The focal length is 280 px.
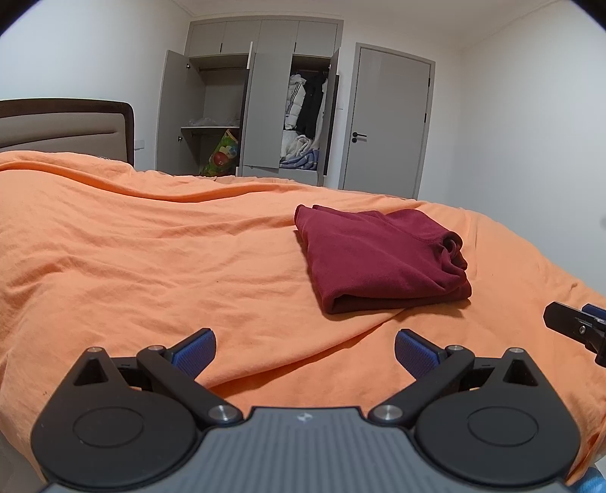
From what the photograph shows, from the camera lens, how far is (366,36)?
2.300 metres

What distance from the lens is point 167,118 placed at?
2.505m

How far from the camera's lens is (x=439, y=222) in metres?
0.747

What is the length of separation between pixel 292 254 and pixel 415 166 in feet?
9.806

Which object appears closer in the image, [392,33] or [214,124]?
[392,33]

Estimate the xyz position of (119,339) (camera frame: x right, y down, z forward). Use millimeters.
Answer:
(-145, 61, 180)

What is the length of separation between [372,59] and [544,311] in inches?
122.39

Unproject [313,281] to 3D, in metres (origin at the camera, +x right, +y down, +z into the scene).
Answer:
(0.010, 0.024, 0.339)

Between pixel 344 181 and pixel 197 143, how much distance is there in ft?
6.571

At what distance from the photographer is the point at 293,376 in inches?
8.02

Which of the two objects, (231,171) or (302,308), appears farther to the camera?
(231,171)

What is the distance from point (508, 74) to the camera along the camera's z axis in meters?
1.563

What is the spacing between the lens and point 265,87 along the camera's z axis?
2.583 m

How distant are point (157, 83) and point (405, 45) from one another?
2685 millimetres

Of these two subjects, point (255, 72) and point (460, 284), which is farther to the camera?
point (255, 72)

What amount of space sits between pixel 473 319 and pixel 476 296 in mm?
68

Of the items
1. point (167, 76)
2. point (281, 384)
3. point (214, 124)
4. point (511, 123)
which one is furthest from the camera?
point (214, 124)

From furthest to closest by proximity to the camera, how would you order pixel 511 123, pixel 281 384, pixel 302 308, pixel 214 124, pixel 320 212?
pixel 214 124
pixel 511 123
pixel 320 212
pixel 302 308
pixel 281 384

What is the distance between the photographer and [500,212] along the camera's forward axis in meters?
1.986

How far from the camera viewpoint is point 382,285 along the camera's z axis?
0.297 m

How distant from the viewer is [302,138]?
2862 millimetres

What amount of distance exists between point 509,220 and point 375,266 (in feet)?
7.345

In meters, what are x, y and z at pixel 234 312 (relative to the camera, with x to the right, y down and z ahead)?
(-0.065, 0.047, 0.250)
